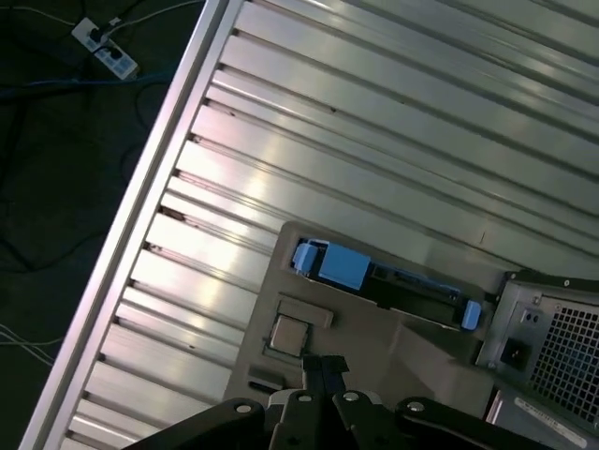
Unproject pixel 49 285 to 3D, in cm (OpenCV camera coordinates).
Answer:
(-78.6, 17.8, 116.4)

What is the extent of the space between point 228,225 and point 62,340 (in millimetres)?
1090

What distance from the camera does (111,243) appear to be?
373 mm

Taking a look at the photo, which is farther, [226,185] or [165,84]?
[165,84]

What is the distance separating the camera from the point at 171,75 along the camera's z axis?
1208mm

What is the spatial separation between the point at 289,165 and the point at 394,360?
0.732ft

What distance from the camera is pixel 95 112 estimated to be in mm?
1189

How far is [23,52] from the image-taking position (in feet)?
3.847

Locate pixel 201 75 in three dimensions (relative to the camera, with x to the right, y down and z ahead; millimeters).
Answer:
(-99, -159, 382)

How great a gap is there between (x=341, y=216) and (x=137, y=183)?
21.0 centimetres

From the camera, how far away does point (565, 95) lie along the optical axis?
39.5 centimetres

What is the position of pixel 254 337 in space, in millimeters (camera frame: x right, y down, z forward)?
(-43, 106, 365)

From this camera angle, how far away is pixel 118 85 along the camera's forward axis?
119.7 centimetres

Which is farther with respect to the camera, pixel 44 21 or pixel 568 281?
pixel 44 21

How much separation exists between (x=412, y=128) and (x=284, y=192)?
5.88 inches

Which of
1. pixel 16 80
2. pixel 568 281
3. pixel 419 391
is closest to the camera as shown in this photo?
pixel 568 281

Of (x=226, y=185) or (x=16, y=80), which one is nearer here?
(x=226, y=185)

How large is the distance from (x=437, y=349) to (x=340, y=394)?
0.184 m

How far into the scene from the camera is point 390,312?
0.371 metres

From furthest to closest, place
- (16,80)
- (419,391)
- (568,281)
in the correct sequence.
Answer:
1. (16,80)
2. (419,391)
3. (568,281)

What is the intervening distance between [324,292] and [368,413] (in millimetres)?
265

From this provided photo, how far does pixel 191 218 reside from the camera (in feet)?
1.252

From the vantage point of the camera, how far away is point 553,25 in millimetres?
397
